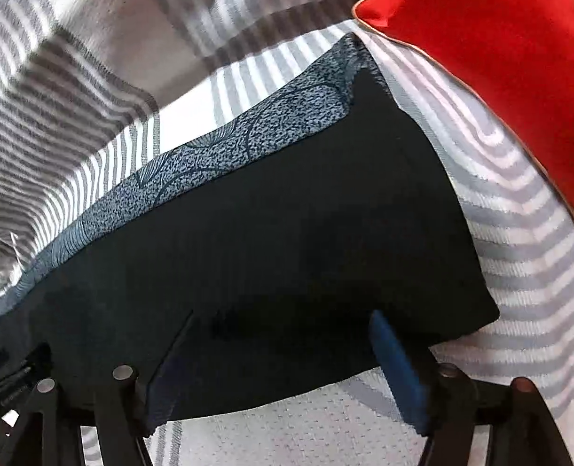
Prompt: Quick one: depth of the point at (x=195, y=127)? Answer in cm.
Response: 19.0

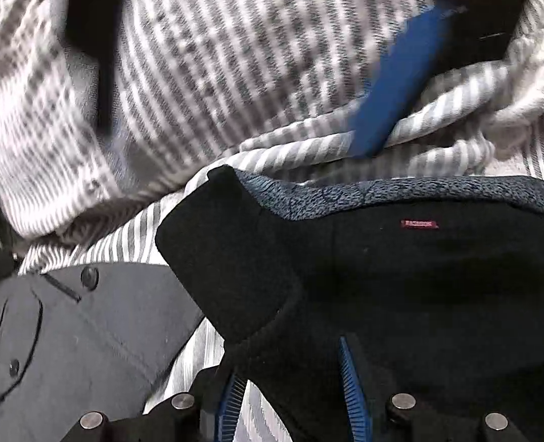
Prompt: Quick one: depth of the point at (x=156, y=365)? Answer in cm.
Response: 20.1

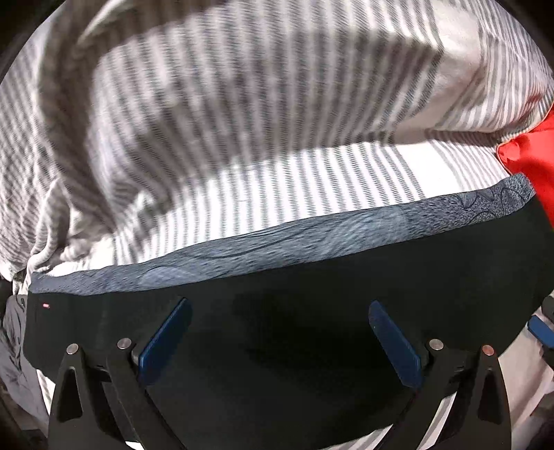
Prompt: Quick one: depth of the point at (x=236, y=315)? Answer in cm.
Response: 14.1

